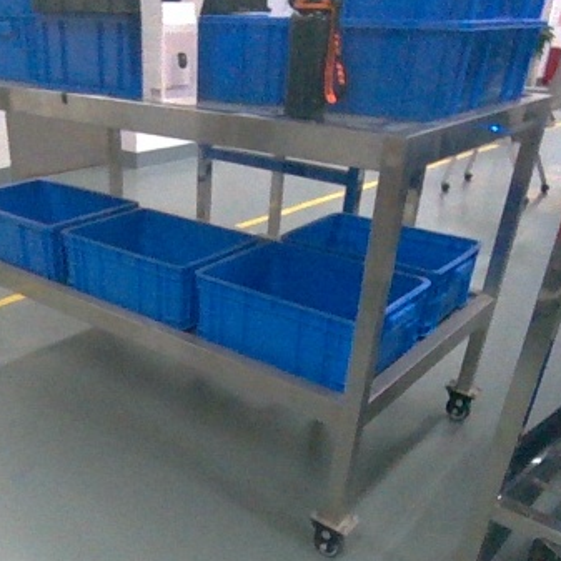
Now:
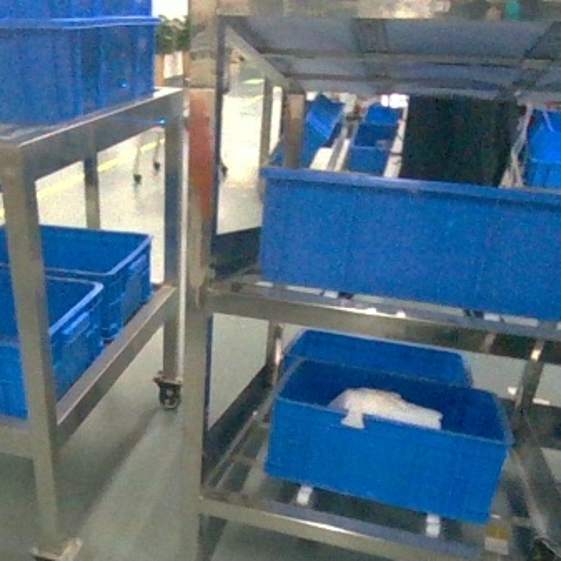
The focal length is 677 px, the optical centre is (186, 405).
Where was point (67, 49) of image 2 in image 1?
[457, 50]
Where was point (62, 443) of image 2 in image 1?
[365, 422]
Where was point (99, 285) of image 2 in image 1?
[427, 281]
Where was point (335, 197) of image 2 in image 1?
out of view
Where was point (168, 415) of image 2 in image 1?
[453, 425]
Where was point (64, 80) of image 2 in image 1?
[447, 80]
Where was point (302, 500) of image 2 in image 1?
out of view
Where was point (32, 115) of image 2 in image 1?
[405, 112]
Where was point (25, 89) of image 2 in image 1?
[406, 86]
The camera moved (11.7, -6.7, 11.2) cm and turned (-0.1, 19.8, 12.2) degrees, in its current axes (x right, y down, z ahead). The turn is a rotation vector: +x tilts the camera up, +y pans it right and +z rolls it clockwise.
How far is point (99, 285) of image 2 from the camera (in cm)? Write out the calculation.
Match in image 1: (427, 281)
Lens distortion: small
Corrected for the turn = (427, 281) rotated by (0.1, -19.8, -12.2) degrees = (156, 265)
Disparity in x = 156 - 99 = 57 px
Pixels from centre = 156 - 186 = -30 px
Depth = (focal length * move right - pixels from centre * move ahead) / disparity = (677 * 11.7 - (-30) * 11.2) / 57 = (7920.9 - (-336)) / 57 = 8256.9 / 57 = 144.9 cm
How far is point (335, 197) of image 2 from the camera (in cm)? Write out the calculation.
Match in image 1: out of view, so can't triangulate
Depth by eye ~ 99.8 cm
